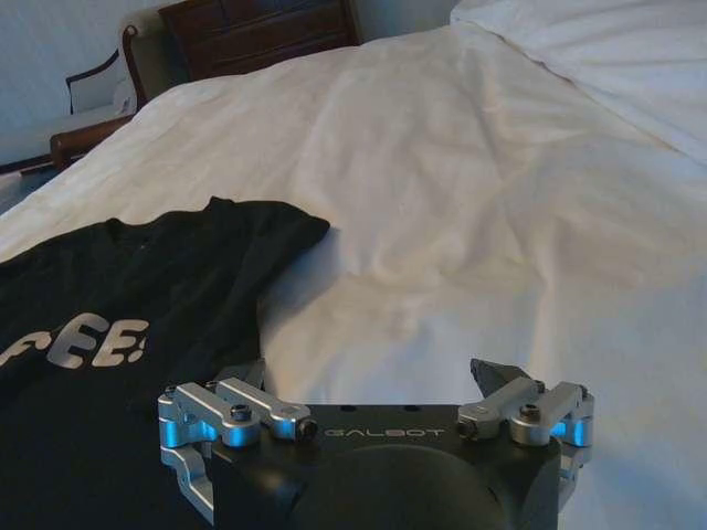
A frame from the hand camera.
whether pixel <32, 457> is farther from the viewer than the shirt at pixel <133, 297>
nope
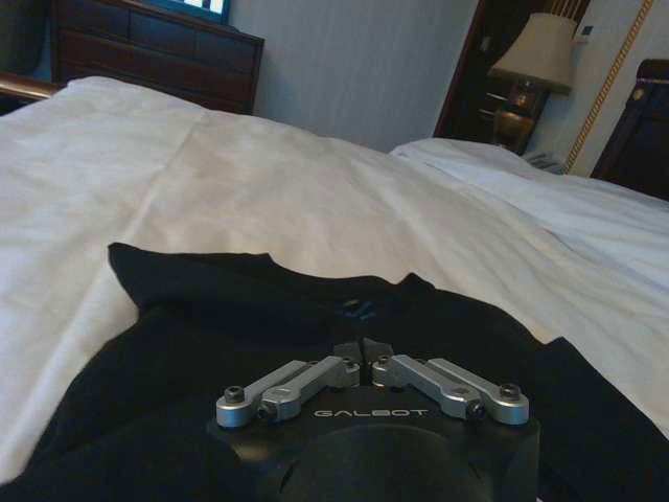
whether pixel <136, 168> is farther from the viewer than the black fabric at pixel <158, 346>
yep
